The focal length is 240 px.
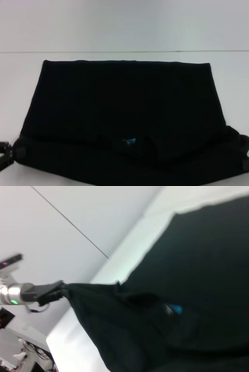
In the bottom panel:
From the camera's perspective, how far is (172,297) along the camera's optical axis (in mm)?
454

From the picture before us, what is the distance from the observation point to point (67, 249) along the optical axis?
91.4 centimetres

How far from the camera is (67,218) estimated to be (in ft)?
2.928

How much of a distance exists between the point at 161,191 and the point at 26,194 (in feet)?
1.754

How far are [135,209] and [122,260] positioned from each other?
0.280 meters

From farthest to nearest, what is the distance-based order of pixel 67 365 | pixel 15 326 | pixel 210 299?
pixel 15 326, pixel 67 365, pixel 210 299

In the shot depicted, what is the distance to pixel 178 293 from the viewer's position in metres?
0.449

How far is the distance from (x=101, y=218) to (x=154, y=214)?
209 millimetres

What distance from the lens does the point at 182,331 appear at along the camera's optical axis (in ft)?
1.230

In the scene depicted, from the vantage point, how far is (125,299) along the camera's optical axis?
505 mm

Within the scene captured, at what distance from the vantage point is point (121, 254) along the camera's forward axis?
0.879m

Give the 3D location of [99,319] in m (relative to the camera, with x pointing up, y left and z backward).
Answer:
(-0.083, 0.052, -0.493)

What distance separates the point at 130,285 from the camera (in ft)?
1.970

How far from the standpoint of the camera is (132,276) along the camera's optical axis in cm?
63.9

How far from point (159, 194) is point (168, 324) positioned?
75.2 cm

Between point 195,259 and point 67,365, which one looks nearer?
point 195,259

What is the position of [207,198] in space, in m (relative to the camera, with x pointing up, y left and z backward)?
(0.213, -0.220, -0.632)

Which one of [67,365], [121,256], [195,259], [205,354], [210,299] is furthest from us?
[121,256]

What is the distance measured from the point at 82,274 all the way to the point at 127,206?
329 millimetres

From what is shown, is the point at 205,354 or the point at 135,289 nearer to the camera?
the point at 205,354

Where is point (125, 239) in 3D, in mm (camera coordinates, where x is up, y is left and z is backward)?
(158, -6, -956)

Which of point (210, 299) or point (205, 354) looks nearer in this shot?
point (205, 354)

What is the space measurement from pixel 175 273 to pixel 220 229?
4.96 inches
